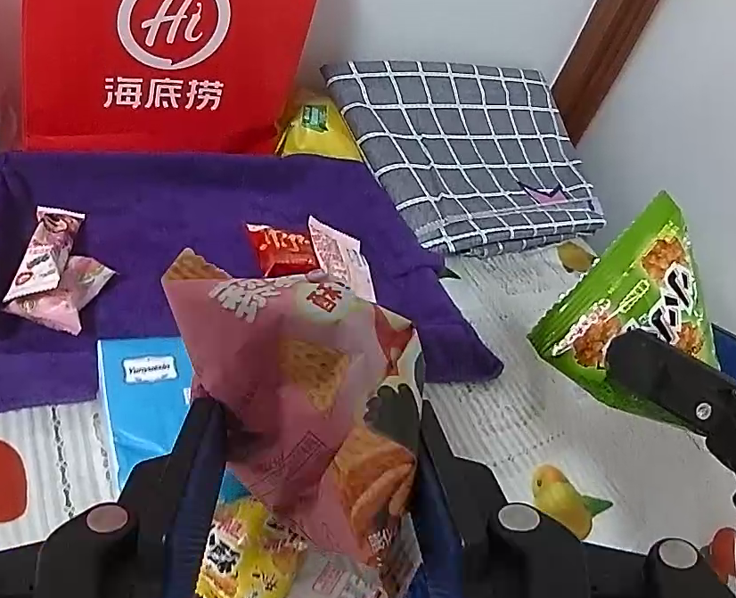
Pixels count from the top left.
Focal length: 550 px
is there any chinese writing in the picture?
yes, there's some chinese writing in view.
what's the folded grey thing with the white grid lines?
a folded checked cloth
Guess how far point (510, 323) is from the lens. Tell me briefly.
474 mm, roughly.
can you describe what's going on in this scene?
a black gripper is holding a pink snack packet above a table covered with a patterned cloth. around it are more small wrapped snacks, a purple towel, a folded checked cloth and a red bag with white writing. part of another dark gripper shows on the right, by a green packet.
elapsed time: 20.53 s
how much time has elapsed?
20.53 seconds have elapsed.
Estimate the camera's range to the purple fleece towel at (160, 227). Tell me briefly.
Depth: 403 mm.
